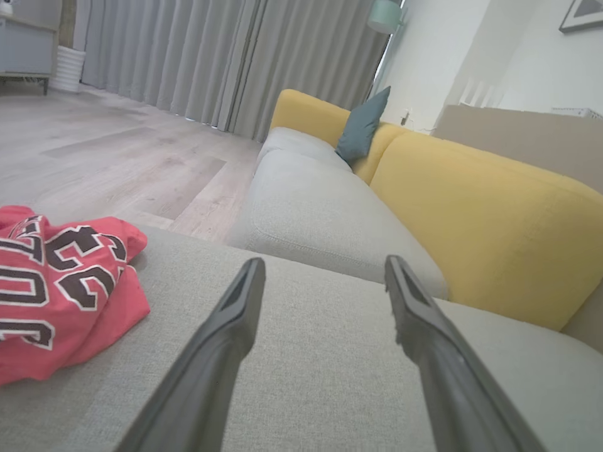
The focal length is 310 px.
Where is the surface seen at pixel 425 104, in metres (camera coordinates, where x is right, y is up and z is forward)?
(0.849, 0.834, 2.070)

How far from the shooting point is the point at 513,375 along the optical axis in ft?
1.271

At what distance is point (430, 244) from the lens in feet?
3.209

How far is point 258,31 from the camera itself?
3.364 m

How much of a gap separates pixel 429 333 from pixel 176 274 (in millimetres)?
370

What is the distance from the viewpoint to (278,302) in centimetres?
38.8

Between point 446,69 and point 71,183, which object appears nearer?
point 71,183

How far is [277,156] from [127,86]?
2.984 meters

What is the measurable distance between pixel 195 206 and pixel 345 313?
4.122ft

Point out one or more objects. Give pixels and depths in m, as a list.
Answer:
- garment (16, 289): 0.192 m
- teal pillow (360, 126): 1.937 m

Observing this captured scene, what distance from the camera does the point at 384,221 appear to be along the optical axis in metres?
0.988

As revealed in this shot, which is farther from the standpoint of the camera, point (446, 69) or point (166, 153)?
point (166, 153)

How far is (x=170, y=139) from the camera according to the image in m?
2.510

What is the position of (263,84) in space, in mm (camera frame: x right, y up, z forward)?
(-426, 1606, 3565)

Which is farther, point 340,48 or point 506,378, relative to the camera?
point 340,48

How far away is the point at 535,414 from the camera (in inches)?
13.02

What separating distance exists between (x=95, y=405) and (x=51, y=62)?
3187mm

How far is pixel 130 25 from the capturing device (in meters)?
3.278
